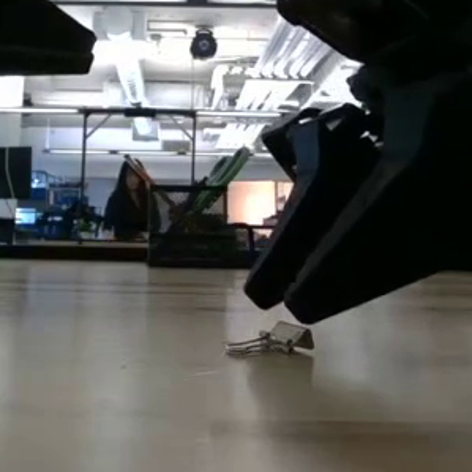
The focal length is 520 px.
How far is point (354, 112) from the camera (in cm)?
21.9
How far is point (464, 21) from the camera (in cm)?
17.7
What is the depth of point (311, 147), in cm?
21.4
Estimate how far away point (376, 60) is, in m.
0.210
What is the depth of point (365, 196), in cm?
16.6
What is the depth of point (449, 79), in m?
0.147
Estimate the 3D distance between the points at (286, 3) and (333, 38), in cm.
2.7
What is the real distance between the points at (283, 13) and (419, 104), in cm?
7.3
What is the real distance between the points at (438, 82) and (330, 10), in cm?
6.1
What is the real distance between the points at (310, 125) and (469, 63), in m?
0.062
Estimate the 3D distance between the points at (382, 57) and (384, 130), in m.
0.029
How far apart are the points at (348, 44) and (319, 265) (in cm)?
10.0
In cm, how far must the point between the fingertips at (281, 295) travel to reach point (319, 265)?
2.3
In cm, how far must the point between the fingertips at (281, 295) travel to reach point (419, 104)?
7.6
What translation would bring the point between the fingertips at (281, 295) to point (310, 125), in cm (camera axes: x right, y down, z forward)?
2.0, -6.4, 3.8
